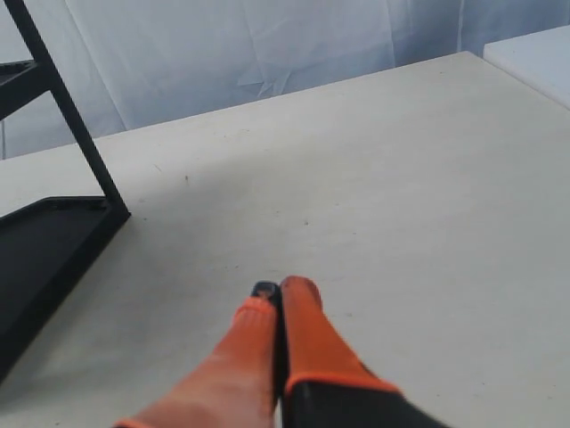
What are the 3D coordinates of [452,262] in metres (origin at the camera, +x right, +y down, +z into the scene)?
(0.131, 0.052, 0.342)

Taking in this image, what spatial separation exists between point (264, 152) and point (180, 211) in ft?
0.424

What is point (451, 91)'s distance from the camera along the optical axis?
56.2 cm

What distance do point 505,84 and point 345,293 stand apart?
37.7 centimetres

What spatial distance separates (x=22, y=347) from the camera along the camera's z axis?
1.175ft

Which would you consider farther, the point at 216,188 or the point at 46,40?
the point at 46,40

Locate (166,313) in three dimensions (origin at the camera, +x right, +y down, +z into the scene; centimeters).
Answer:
(-9.5, 9.6, 36.0)

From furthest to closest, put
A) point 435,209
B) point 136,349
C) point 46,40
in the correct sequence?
point 46,40 > point 435,209 > point 136,349

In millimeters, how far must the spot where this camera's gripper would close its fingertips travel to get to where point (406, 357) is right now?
200

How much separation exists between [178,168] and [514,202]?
1.208ft

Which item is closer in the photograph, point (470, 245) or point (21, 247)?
point (470, 245)

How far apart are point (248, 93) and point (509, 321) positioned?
1.630 feet

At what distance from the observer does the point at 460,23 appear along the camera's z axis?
646mm

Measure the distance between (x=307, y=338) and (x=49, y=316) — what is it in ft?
1.214

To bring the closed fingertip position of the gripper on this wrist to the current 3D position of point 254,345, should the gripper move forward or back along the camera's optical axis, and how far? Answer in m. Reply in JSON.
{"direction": "back", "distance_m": 0.038}

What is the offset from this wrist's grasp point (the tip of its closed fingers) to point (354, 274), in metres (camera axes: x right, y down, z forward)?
(0.058, 0.031, 0.232)

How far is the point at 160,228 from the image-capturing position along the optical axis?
17.80 inches

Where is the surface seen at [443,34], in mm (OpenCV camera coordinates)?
(235, -238, 652)

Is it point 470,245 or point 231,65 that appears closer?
point 470,245

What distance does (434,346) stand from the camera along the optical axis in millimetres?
291

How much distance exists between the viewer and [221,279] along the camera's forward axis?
1.238 ft

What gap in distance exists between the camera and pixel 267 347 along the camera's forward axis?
82 mm

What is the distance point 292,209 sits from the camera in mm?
434

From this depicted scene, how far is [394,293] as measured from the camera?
330 mm

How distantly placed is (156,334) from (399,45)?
0.530 m

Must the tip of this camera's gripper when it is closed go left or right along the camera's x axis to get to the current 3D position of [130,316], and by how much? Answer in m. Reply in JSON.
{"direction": "left", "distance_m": 0.126}

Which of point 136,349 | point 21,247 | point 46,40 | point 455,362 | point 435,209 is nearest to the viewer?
point 455,362
